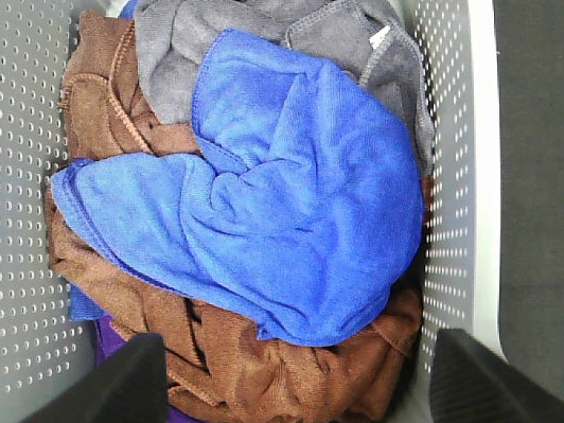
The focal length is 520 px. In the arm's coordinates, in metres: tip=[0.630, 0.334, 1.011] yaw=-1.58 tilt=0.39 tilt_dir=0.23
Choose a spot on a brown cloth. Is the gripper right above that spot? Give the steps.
Brown cloth: at (243, 384)
Spot straight below the gripper: (322, 285)
Gap right in the picture ≈ -0.047 m
Gap up in the picture ≈ -0.060 m
Picture right, in the arm's axes = (cos(yaw), sin(yaw)) = (cos(-1.58), sin(-1.58)) = (-0.009, -1.000)
Picture up, in the arm's axes = (-sin(yaw), cos(yaw)) = (1.000, -0.009)
Move = gap right × picture right + gap up × picture up = -0.047 × (-0.009, -1.000) + (-0.060) × (1.000, -0.009) = (-0.060, 0.048) m
Goal = tip + move = (0.630, 0.334) + (-0.060, 0.048) = (0.570, 0.382) m
Length of the move = √((-0.060)² + 0.048²) = 0.077 m
Lined up (within 0.02 m)? 0.077 ≥ 0.02, so no
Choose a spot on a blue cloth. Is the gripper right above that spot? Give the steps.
Blue cloth: at (291, 230)
Spot straight below the gripper: (322, 285)
Gap right in the picture ≈ -0.020 m
Gap up in the picture ≈ 0.036 m
Picture right, in the arm's axes = (cos(yaw), sin(yaw)) = (cos(-1.58), sin(-1.58)) = (-0.009, -1.000)
Picture up, in the arm's axes = (-sin(yaw), cos(yaw)) = (1.000, -0.009)
Move = gap right × picture right + gap up × picture up = -0.020 × (-0.009, -1.000) + 0.036 × (1.000, -0.009) = (0.036, 0.020) m
Goal = tip + move = (0.630, 0.334) + (0.036, 0.020) = (0.666, 0.354) m
Length of the move = √(0.036² + 0.020²) = 0.041 m
Lined up (within 0.02 m)? 0.041 ≥ 0.02, so no
